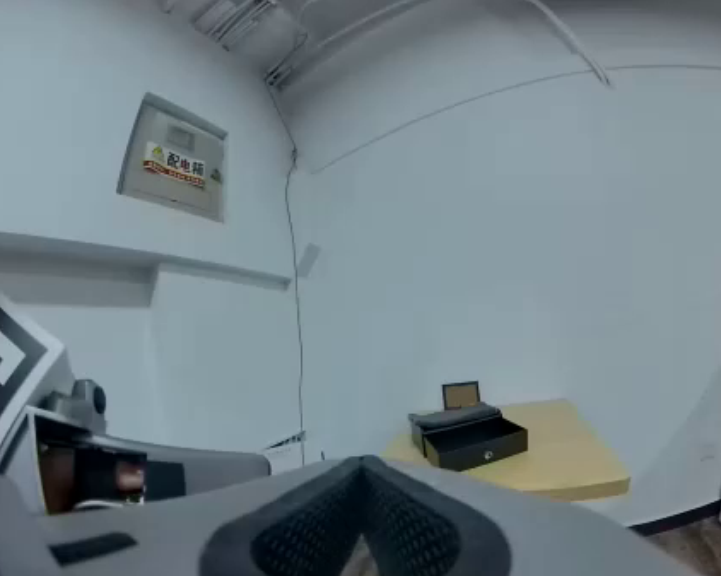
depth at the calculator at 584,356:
Not in frame
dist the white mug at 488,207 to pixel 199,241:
Not in this picture
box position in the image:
467,438
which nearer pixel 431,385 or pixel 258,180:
Pixel 431,385
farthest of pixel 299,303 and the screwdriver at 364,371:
Not visible
